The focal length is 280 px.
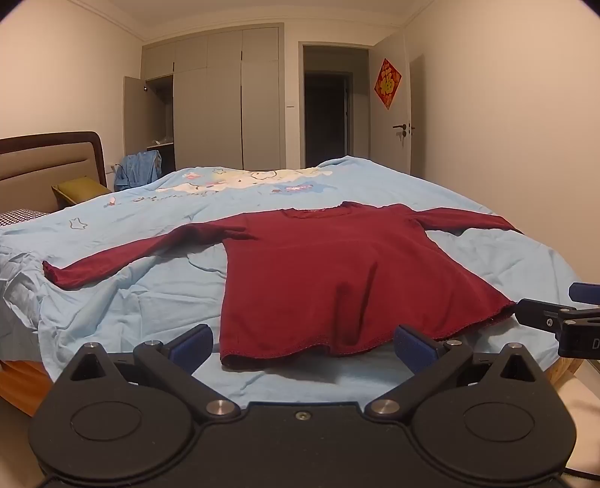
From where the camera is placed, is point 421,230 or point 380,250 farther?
point 421,230

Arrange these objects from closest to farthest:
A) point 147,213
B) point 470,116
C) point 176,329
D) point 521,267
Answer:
point 176,329 → point 521,267 → point 147,213 → point 470,116

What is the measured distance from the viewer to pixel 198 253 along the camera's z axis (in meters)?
0.46

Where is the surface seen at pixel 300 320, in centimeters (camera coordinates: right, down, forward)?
(-0.5, 6.3, 28.3)

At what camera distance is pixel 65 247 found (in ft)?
1.48

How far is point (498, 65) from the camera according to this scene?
4.072 feet

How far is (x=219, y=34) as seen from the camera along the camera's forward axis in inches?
91.06

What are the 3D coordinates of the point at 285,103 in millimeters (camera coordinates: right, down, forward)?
(-215, -1675, 2720)

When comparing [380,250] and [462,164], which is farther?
[462,164]

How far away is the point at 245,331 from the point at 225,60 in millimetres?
3246

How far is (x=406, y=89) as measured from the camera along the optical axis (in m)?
2.04

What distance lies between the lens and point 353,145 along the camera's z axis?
3.99 m

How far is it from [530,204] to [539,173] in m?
0.21

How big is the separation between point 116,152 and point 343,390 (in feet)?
10.08

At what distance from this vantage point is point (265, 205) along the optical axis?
80.7 cm

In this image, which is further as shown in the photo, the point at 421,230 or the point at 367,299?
the point at 421,230

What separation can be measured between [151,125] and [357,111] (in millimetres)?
2897

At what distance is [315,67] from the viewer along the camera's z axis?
3428 millimetres

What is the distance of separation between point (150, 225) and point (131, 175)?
90.59 inches

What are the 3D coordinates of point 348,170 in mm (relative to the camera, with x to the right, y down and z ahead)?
(233, -474, 1458)

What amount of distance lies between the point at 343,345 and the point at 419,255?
0.21 meters

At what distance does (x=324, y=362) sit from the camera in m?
0.27

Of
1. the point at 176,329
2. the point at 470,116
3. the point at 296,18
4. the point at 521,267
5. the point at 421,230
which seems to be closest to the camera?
the point at 176,329
